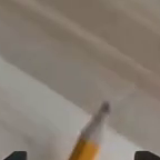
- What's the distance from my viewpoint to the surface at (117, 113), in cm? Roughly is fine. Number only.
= 12
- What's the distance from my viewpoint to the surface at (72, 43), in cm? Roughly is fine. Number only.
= 11
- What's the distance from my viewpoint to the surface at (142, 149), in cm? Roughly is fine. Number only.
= 13
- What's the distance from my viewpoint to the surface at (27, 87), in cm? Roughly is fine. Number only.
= 12
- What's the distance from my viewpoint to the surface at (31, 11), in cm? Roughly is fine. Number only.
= 11
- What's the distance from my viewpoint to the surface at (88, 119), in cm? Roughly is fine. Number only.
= 12
